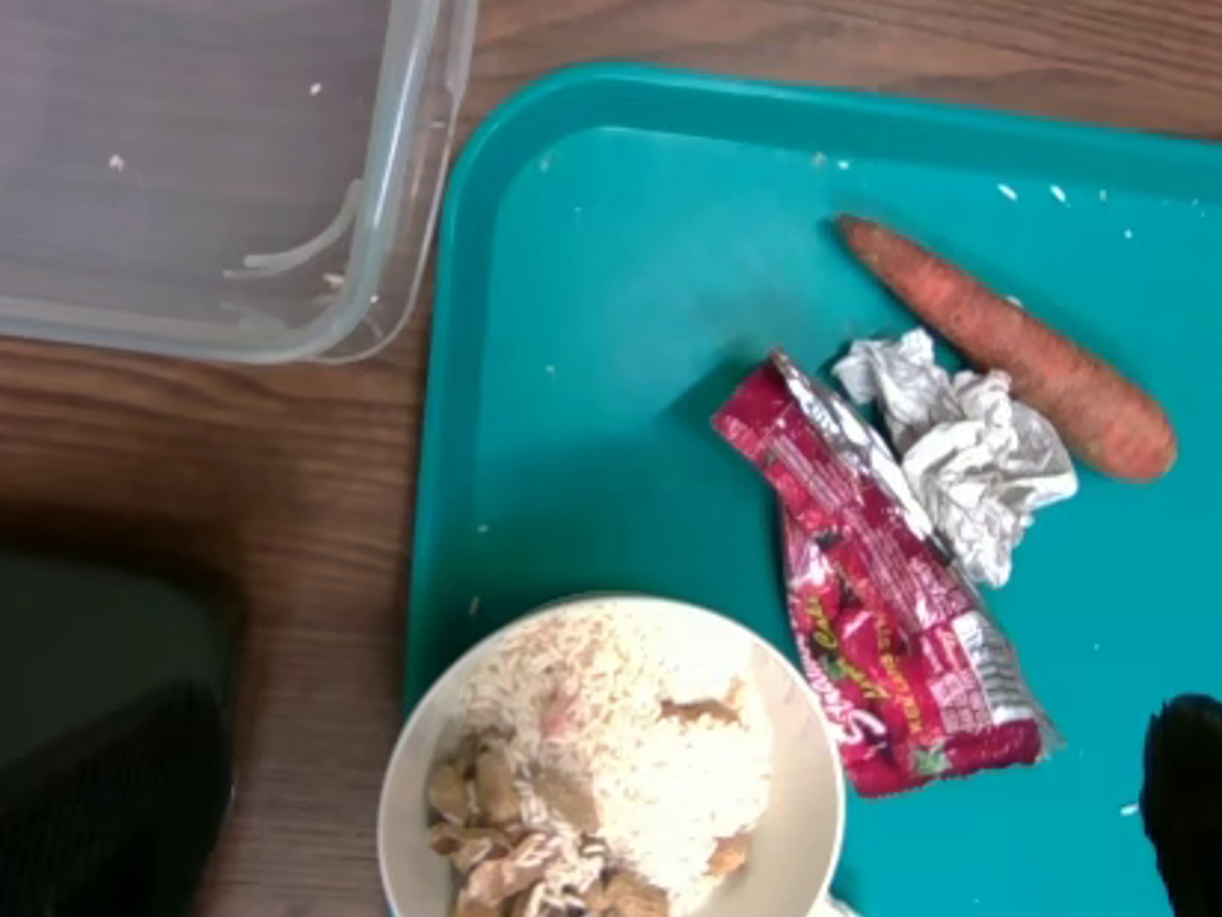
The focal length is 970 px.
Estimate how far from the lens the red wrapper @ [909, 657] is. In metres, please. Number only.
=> 0.271
